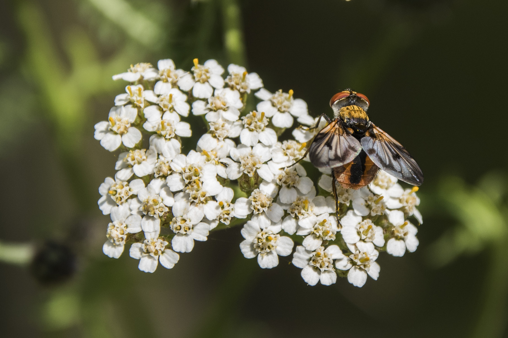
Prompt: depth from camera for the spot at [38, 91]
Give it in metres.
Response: roughly 0.087 m

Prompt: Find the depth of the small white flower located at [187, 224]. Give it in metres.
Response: roughly 0.060 m

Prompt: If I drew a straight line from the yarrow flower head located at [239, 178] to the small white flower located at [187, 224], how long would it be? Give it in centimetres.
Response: roughly 0.7 cm

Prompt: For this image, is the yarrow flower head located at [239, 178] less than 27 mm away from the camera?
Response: no

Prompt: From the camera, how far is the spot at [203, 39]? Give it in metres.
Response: roughly 0.070 m

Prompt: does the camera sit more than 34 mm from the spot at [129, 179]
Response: yes

